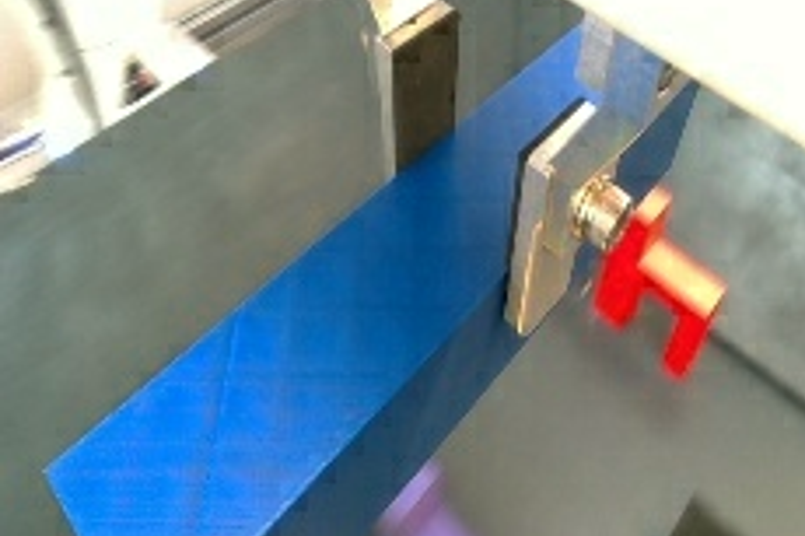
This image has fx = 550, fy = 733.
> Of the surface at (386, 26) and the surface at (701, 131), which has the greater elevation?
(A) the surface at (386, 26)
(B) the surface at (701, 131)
(A) the surface at (386, 26)
